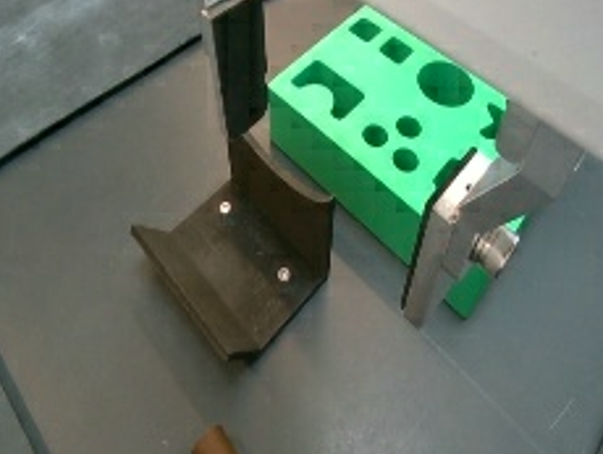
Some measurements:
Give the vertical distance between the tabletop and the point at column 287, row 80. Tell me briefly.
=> Its height is 1.9 in.
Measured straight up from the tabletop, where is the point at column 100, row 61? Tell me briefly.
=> It's 0.9 in up.
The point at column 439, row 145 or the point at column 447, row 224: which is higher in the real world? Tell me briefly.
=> The point at column 447, row 224 is higher.
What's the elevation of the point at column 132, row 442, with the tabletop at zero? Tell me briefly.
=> It's 0.0 in up.
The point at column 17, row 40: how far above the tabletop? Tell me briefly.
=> Its height is 2.1 in.
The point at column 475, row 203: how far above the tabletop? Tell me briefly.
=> Its height is 8.3 in.
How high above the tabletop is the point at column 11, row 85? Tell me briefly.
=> Its height is 1.4 in.
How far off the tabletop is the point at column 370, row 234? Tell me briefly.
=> It's 0.0 in up.
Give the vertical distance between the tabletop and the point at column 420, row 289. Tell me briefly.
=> It's 7.1 in up.
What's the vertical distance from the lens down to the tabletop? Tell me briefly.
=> The camera is at 11.3 in.
